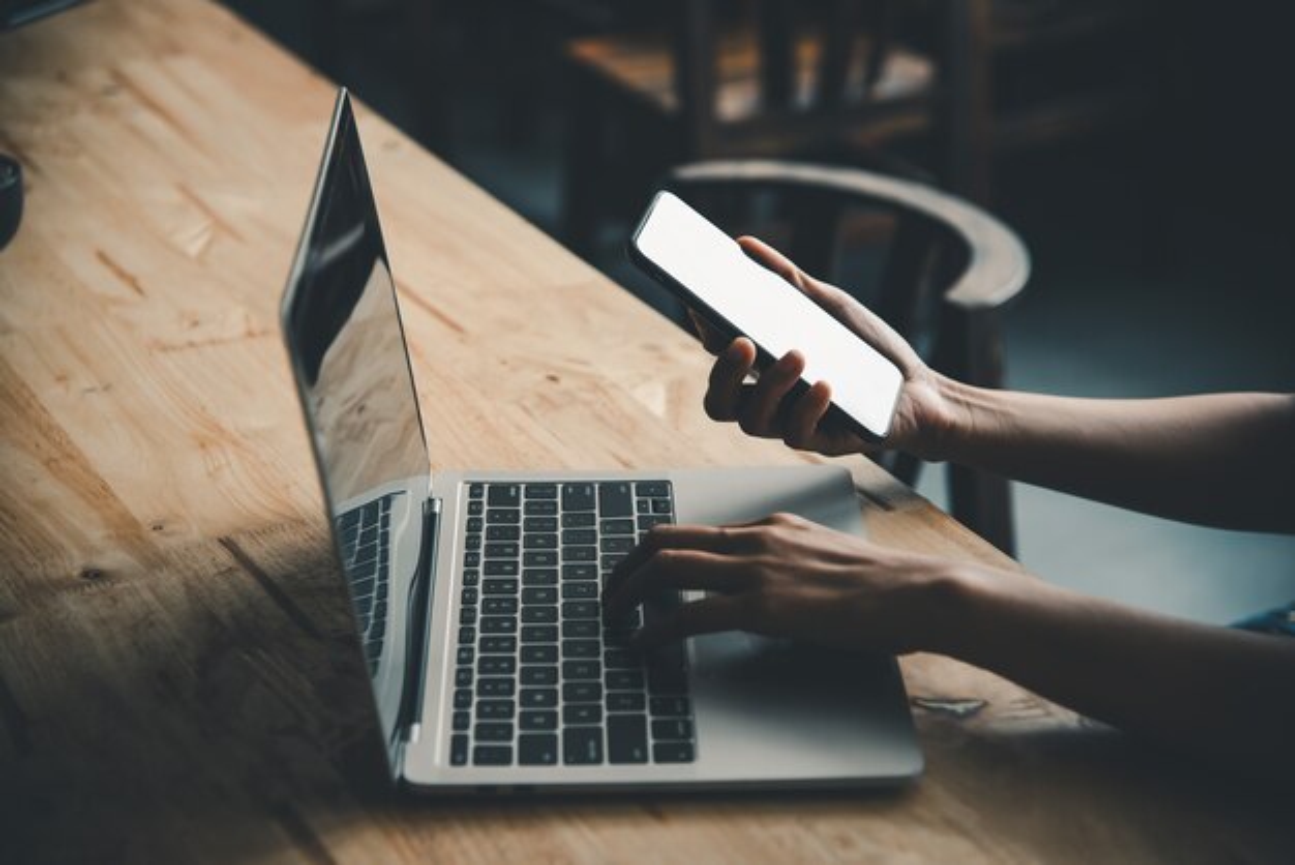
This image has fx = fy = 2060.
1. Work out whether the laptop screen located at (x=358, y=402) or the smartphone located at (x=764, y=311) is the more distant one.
the smartphone
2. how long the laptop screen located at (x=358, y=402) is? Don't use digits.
twenty-eight centimetres
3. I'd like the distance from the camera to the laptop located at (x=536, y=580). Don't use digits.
ninety-six centimetres
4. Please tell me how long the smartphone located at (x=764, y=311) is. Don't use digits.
sixteen centimetres
